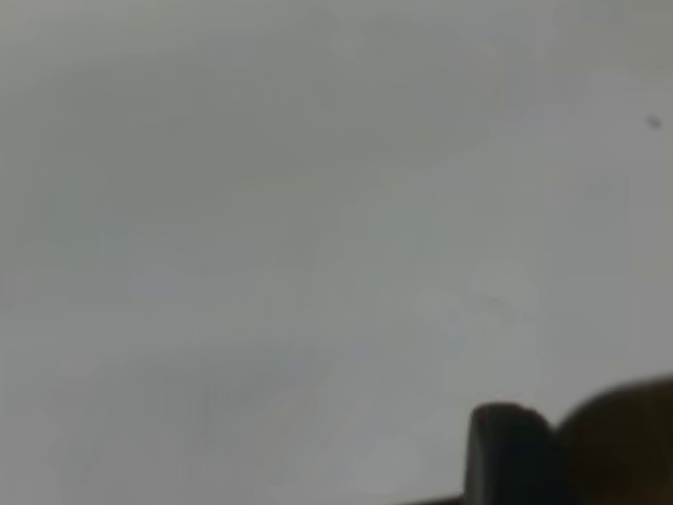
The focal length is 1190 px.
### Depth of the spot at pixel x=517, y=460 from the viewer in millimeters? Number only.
112

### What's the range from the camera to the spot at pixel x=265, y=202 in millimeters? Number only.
433

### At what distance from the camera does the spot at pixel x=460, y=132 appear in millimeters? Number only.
444

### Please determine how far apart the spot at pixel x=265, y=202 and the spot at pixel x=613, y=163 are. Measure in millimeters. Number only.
128

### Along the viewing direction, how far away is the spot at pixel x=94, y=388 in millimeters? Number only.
413

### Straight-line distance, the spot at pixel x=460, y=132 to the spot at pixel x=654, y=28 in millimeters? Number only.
85

